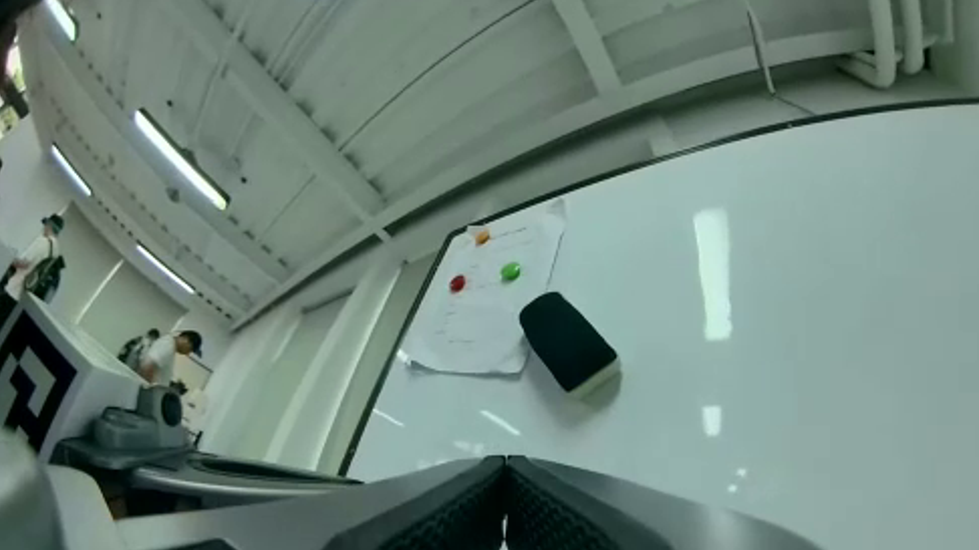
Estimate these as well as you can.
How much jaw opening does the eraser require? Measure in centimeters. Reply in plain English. About 5.4 cm, judging by the image.
